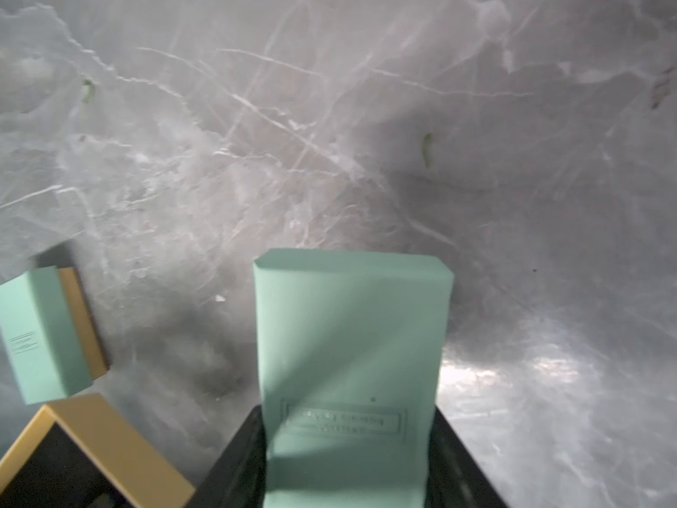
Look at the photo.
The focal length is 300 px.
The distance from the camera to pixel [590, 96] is 105 millimetres.
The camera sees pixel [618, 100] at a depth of 102 millimetres.
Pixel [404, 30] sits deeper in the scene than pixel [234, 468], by 58 millimetres.
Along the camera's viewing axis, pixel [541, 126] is 110 millimetres out.
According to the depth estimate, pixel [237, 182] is 156 millimetres from the camera.
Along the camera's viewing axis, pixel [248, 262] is 161 millimetres out.
